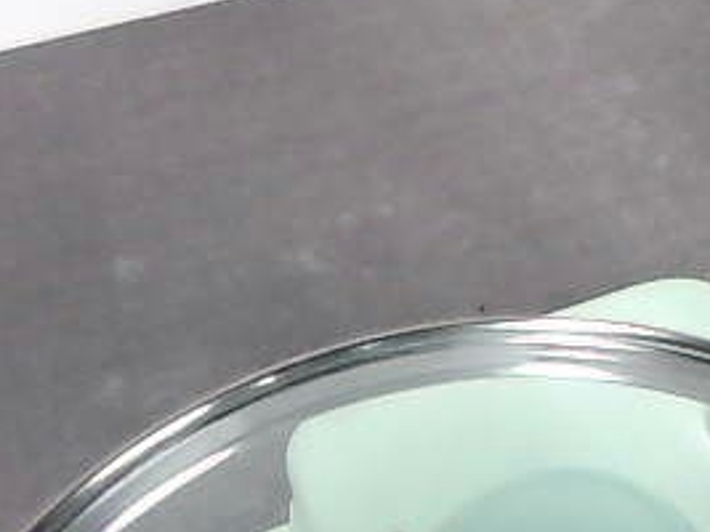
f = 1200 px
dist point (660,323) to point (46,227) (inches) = 12.6
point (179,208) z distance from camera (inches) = 23.7
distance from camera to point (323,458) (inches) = 7.4
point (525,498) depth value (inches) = 4.7
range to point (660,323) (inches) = 15.7
